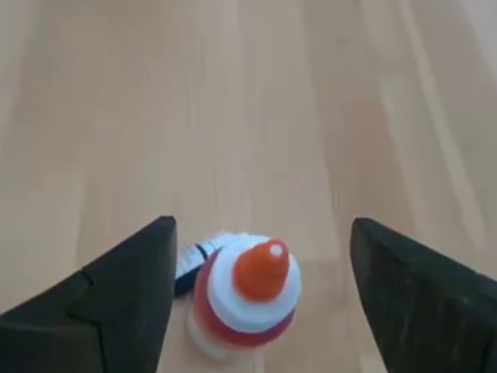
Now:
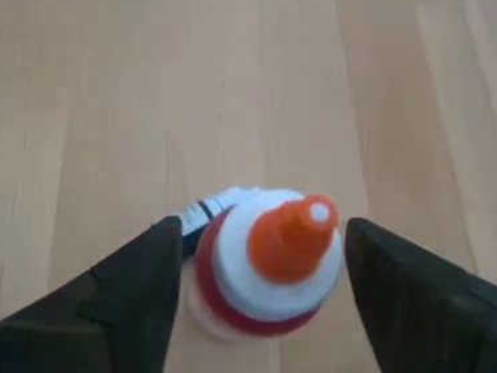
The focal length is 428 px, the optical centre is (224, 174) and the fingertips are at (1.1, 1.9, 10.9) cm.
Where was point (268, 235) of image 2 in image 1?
[248, 266]
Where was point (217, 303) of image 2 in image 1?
[211, 321]
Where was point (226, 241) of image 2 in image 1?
[218, 272]
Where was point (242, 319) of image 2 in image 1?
[231, 332]
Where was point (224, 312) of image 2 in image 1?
[216, 328]
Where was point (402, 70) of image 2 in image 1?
[366, 131]
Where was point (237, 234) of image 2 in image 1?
[225, 266]
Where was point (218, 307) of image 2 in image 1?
[212, 325]
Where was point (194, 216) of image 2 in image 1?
[193, 257]
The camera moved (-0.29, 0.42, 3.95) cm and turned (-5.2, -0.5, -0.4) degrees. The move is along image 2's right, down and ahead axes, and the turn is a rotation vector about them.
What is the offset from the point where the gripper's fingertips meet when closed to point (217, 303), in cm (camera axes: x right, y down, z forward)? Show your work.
In image 1: (211, 321)
Lens distortion: small
With the camera's turn undone = (211, 321) rotated by (5.2, 0.5, 0.4) degrees = (214, 279)
Shift in y = 279 - 303 = -24 px
Pixels from centre = 279 - 174 = 105 px
Depth = (focal length × move down - pixels from centre × move ahead) / shift = (428 × 0.42 - 105 × 3.95) / (-24) = (179.76 - 414.75) / (-24) = -234.99 / (-24) = 9.8 cm
Right of the camera = (x - centre x) × depth / focal length = (217 - 224) × 9.8 / 428 = -0.2 cm
Down from the camera = (y - centre y) × depth / focal length = (303 - 174) × 9.8 / 428 = 3.0 cm
Offset = (right, down, depth) - fingertips = (-0.2, 3.0, 9.8) - (1.1, 1.9, 10.9) = (-1.3, 1.1, -1.1) cm
Is that point where the fingertips would close? yes
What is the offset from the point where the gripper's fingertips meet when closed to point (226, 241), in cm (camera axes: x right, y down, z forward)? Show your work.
In image 1: (218, 272)
Lens distortion: small
With the camera's turn undone = (218, 272) rotated by (5.2, 0.5, 0.4) degrees = (221, 232)
Shift in y = 232 - 241 = -9 px, too small to triangulate
Estimated depth ≈ 9.1 cm
Right of the camera = (x - centre x) × depth / focal length = (226 - 224) × 9.1 / 428 = 0.0 cm
Down from the camera = (y - centre y) × depth / focal length = (241 - 174) × 9.1 / 428 = 1.4 cm
Offset = (right, down, depth) - fingertips = (0.0, 1.4, 9.1) - (1.1, 1.9, 10.9) = (-1.1, -0.5, -1.8) cm
Is that point where the fingertips would close? maybe
